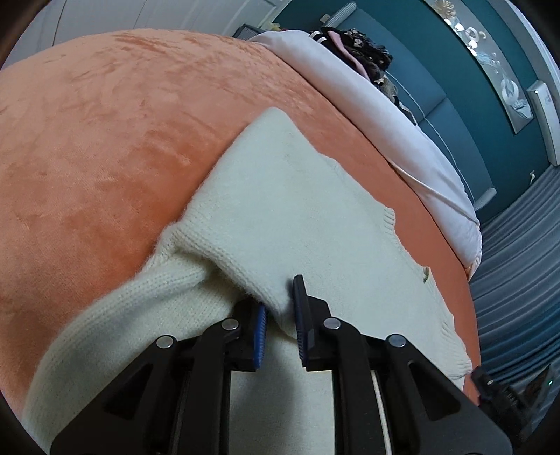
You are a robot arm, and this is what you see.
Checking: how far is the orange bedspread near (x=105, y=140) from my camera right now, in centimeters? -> ~9.1 cm
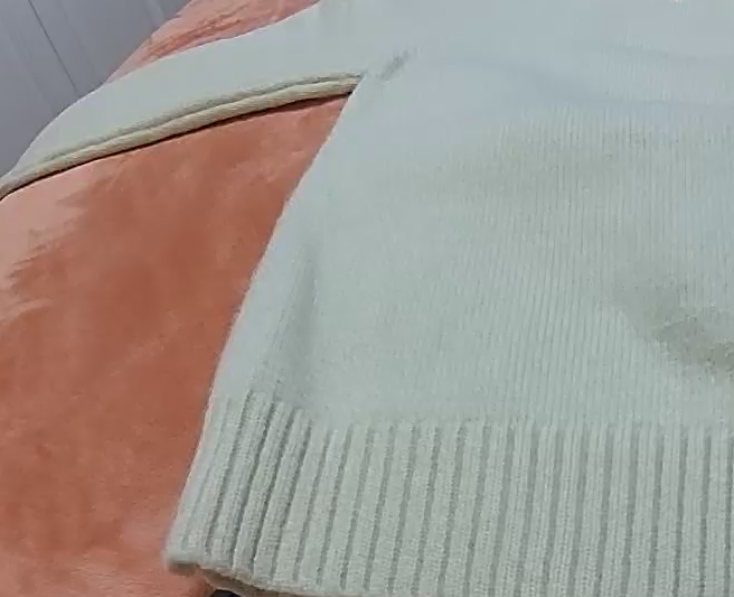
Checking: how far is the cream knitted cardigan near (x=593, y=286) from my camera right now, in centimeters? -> ~23.4 cm
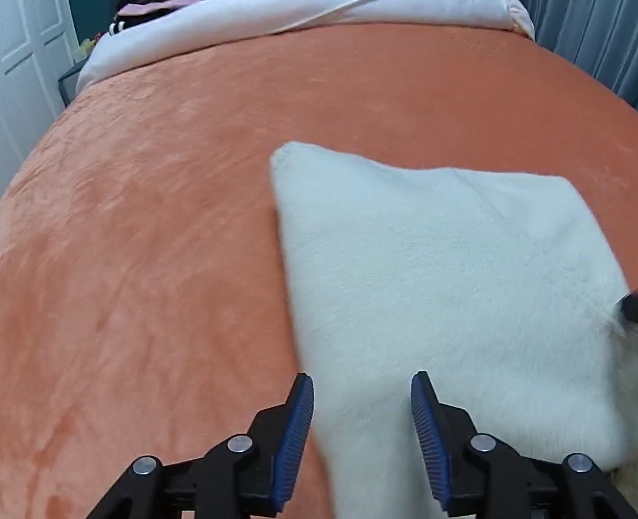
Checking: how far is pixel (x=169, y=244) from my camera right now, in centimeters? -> ~28.6 cm
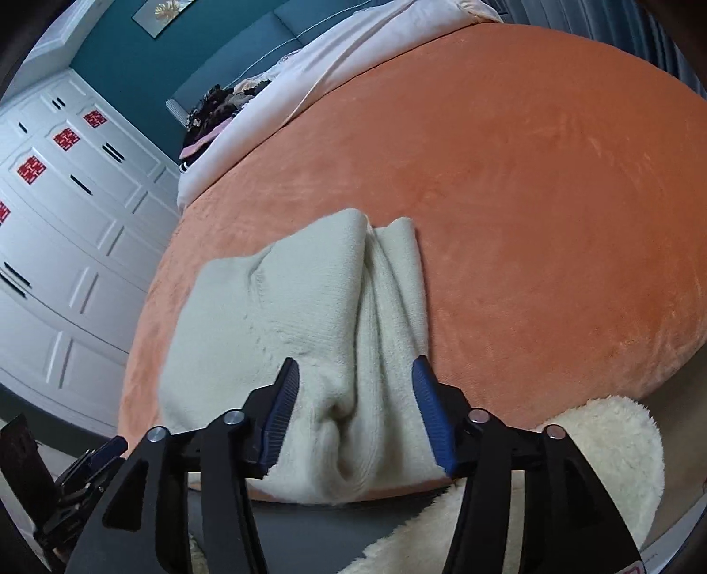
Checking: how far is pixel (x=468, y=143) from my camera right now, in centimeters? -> ~27.9 cm
